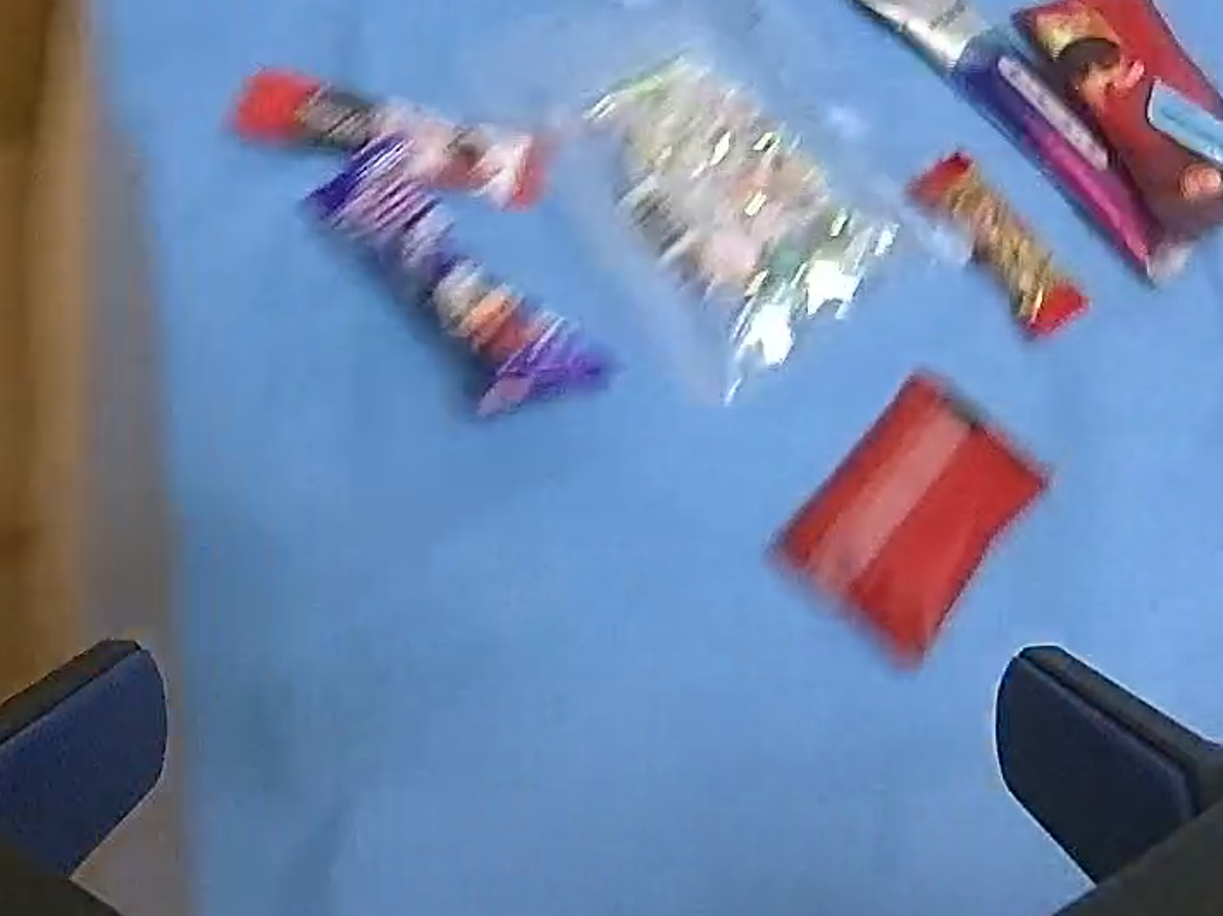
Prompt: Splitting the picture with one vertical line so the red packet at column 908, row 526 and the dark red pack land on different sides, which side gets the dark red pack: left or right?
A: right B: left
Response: A

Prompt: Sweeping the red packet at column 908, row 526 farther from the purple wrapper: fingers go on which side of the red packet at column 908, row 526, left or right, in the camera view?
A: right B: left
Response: B

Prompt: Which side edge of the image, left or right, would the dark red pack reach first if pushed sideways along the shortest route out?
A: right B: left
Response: A

